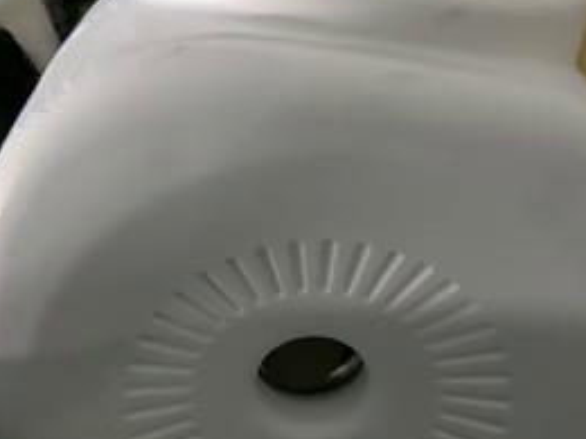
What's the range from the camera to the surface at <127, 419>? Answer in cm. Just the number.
6.8
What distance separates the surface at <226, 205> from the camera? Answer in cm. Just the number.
6.1
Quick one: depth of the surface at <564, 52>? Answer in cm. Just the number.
6.7
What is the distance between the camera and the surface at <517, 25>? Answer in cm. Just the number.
6.3
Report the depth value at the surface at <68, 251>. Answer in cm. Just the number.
6.1
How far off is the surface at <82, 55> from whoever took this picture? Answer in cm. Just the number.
6.7
